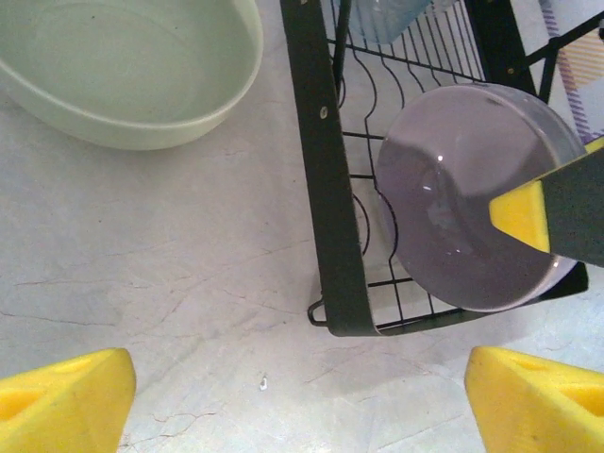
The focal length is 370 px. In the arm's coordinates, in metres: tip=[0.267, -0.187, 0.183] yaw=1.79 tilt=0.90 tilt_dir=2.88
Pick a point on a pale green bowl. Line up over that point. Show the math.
Pale green bowl: pixel (123, 65)
Spot straight below the gripper: (165, 355)
Error right in the image ≈ -0.050 m
Error up in the image ≈ 0.191 m
Image right, in the arm's axes = (cos(yaw), sin(yaw)) = (cos(1.79), sin(1.79)) = (-0.217, 0.976)
Image up, in the arm's axes = (-sin(yaw), cos(yaw)) = (-0.976, -0.217)
Move = error right × image right + error up × image up = -0.050 × (-0.217, 0.976) + 0.191 × (-0.976, -0.217) = (-0.176, -0.090) m
Target = tip + move = (0.267, -0.187) + (-0.176, -0.090) = (0.091, -0.277) m
Length of the move = √((-0.176)² + (-0.090)²) = 0.198 m
Lined up to begin with (within 0.02 m)? 0.198 ≥ 0.02, so no
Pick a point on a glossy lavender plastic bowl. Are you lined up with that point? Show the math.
Glossy lavender plastic bowl: pixel (462, 189)
Spot straight below the gripper: (165, 355)
Error right in the image ≈ 0.186 m
Error up in the image ≈ 0.116 m
Image right, in the arm's axes = (cos(yaw), sin(yaw)) = (cos(1.79), sin(1.79)) = (-0.217, 0.976)
Image up, in the arm's axes = (-sin(yaw), cos(yaw)) = (-0.976, -0.217)
Move = error right × image right + error up × image up = 0.186 × (-0.217, 0.976) + 0.116 × (-0.976, -0.217) = (-0.154, 0.156) m
Target = tip + move = (0.267, -0.187) + (-0.154, 0.156) = (0.113, -0.031) m
Length of the move = √((-0.154)² + 0.156²) = 0.219 m
Lined up (within 0.02 m)? 0.219 ≥ 0.02, so no
